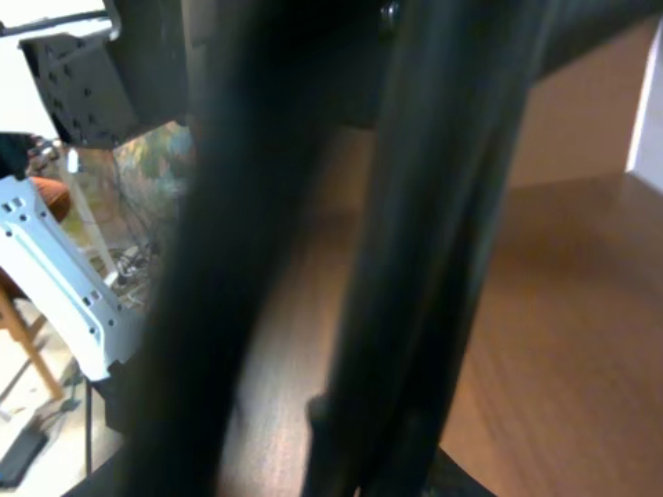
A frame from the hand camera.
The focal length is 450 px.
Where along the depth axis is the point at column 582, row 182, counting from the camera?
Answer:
The point at column 582, row 182 sits 940 millimeters from the camera.
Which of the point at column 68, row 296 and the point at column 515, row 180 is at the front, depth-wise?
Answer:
In this photo, of the point at column 68, row 296 and the point at column 515, row 180, the one closer to the camera is the point at column 68, row 296.
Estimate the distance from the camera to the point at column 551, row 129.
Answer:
From the lens, the point at column 551, row 129 is about 901 millimeters away.
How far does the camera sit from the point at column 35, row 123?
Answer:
Measured from the camera, the point at column 35, row 123 is 231 millimeters away.
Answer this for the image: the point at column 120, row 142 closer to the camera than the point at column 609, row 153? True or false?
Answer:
True
